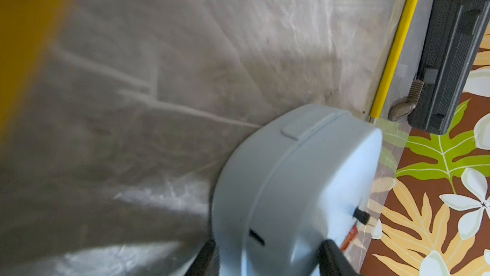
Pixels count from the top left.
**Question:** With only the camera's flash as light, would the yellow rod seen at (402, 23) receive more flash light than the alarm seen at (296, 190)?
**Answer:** no

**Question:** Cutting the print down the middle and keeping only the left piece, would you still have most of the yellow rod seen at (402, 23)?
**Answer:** no

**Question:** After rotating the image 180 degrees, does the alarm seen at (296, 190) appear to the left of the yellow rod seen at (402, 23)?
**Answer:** no

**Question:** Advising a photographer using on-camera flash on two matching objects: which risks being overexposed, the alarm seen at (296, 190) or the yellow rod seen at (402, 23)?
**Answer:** the alarm

